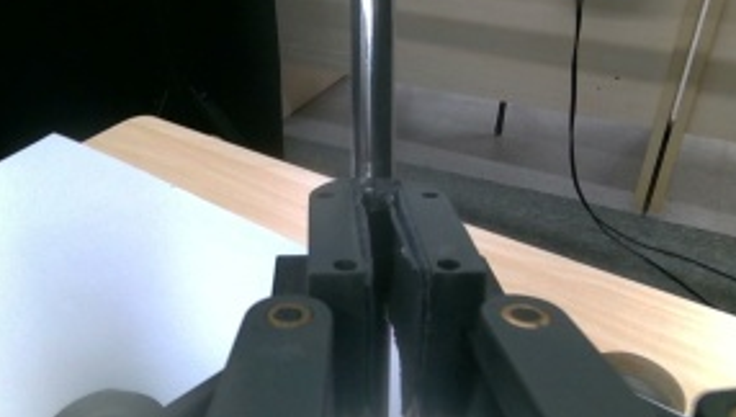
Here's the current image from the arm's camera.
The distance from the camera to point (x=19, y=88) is 0.883 m.
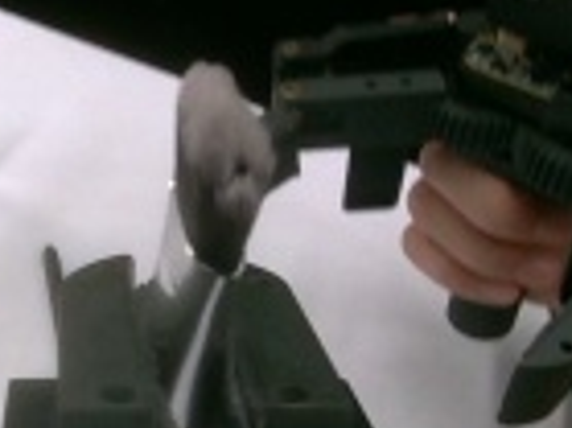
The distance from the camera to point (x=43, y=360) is 0.340 m.
